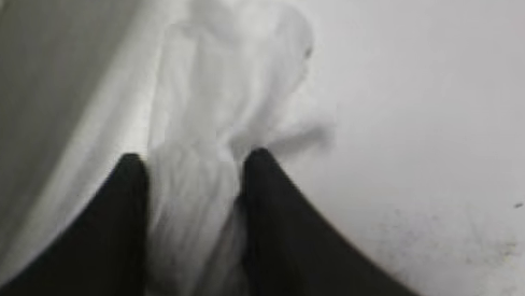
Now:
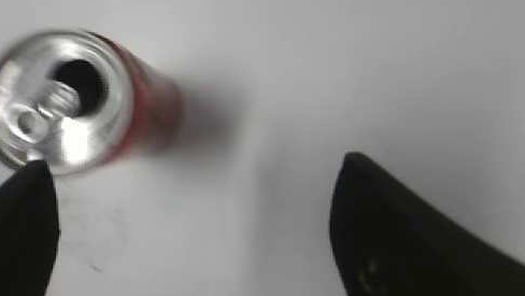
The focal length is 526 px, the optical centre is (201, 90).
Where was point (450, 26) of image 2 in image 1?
out of view
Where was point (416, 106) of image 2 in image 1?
out of view
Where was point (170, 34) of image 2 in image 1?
out of view
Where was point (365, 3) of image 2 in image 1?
out of view
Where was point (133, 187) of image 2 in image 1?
out of view
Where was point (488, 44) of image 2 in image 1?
out of view
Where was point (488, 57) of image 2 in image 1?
out of view
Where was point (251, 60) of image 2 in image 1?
out of view
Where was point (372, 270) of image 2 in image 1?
on the gripper
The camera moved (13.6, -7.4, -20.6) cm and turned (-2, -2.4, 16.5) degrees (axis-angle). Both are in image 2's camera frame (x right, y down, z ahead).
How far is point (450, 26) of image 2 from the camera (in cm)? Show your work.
Match in image 1: out of view, so can't triangulate
Depth ≈ 30.4 cm
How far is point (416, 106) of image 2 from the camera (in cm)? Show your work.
Match in image 1: out of view, so can't triangulate
Depth ≈ 30.1 cm
